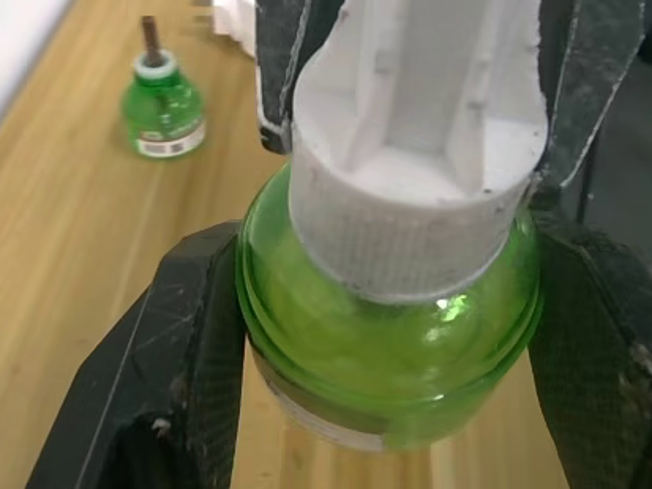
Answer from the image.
Q1. Between the dark wick seen at x=150, y=37 and the white rounded plastic heater seen at x=237, y=7, how far is it? No need to be exact.
A1. 109 mm.

Q2. I'm trying to figure out if the ribbed white screw cap seen at x=412, y=272 or the white rounded plastic heater seen at x=237, y=7 is closer to the camera. Which?
A2. The ribbed white screw cap.

Q3. Need depth of the dark wick seen at x=150, y=37 from the camera. No need to be exact.
A3. 299 mm.

Q4. What's the range from the camera to the spot at x=30, y=197? No need to be exact.
A4. 325 mm.

Q5. What distance is the spot at x=239, y=333 from the camera at? No need to be exact.
A5. 84 mm.

Q6. Could you estimate how far the spot at x=234, y=115 is from the camera? No need to be exact.
A6. 375 mm.

Q7. What's the distance from my viewpoint to the spot at x=32, y=11? No need to be exact.
A7. 364 mm.

Q8. Based on this photo, what's the distance between the spot at x=234, y=115 and the spot at x=84, y=459? No need to be exact.
A8. 333 mm.

